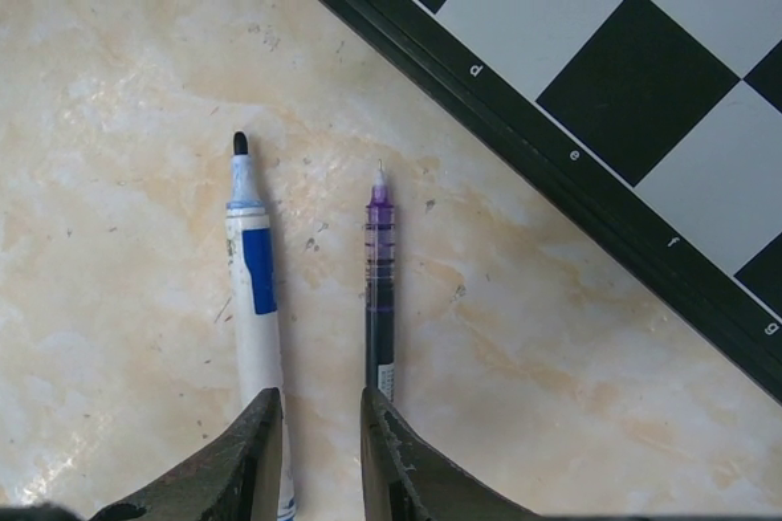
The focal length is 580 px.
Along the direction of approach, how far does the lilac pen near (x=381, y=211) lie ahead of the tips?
about 0.065 m

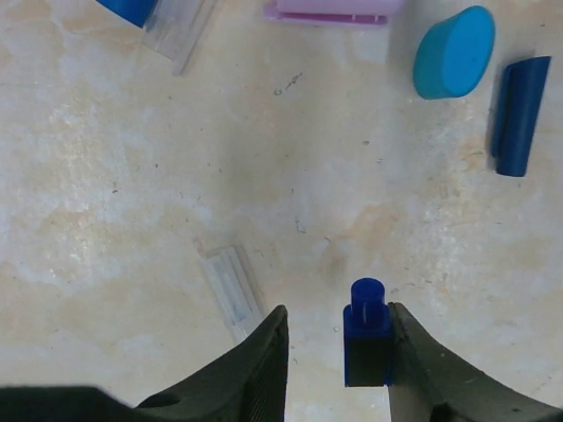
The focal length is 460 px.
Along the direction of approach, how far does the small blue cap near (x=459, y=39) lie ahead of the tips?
about 0.052 m

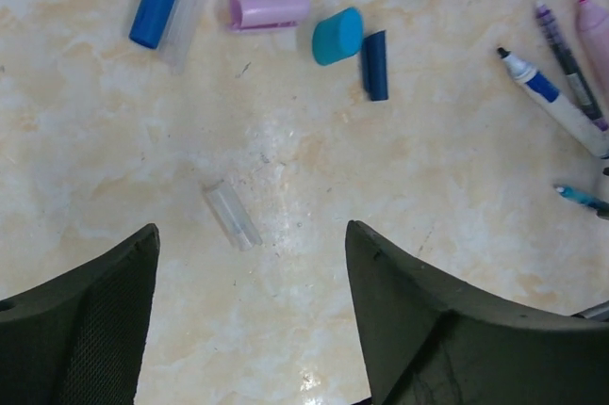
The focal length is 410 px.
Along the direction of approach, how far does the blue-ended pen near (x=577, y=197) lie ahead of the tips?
about 0.113 m

